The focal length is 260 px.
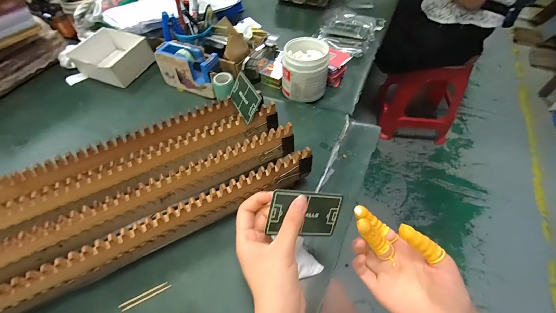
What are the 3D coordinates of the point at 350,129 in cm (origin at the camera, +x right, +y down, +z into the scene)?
(14.0, -5.1, 50.7)

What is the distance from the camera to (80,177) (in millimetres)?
360

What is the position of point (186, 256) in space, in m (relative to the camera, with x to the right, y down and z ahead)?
(-0.128, 0.140, 0.368)

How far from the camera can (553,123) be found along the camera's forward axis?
1368mm

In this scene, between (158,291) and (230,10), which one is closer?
(158,291)

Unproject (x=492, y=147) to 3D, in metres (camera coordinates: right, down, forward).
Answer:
(1.076, -0.046, 1.319)

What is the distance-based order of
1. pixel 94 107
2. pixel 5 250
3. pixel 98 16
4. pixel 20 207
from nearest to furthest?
pixel 5 250
pixel 20 207
pixel 94 107
pixel 98 16

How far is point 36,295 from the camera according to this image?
303 millimetres

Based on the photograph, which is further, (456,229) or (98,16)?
(456,229)

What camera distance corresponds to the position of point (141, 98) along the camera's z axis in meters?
0.563

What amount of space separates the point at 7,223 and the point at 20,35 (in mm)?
478

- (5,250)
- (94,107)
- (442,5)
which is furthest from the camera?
(442,5)

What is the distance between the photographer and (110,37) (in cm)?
66.1

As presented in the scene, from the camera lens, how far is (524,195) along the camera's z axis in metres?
1.169

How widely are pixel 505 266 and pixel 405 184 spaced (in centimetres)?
46.8

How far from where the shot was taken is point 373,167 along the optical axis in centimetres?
135.8

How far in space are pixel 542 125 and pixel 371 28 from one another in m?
1.413

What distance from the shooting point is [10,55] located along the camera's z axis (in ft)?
1.923

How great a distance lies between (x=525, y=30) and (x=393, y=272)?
7.179 ft

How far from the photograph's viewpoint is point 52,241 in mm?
333

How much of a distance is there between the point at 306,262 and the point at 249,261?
0.119 metres

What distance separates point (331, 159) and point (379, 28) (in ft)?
1.635

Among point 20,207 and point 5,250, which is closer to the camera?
point 5,250
